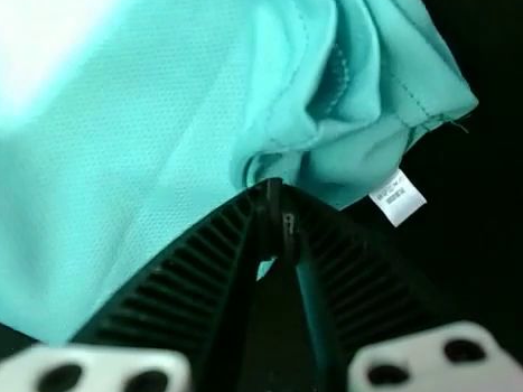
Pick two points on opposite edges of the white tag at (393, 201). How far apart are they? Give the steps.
True span ≈ 1.5 cm
Edges: (382, 211), (414, 184)
Span in pixels = √((414 − 382)² + (211 − 184)²) = 42 px
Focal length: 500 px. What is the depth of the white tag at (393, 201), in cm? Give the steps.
Depth = focal length × true span ÷ span in pixels = 500 × 1.5 ÷ 42 = 17.9 cm
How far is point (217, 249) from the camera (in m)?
0.103
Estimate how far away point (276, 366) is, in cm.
20.0
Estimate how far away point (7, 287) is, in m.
0.170
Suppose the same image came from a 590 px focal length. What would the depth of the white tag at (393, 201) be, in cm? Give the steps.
Depth = focal length × true span ÷ span in pixels = 590 × 1.5 ÷ 42 = 21.1 cm
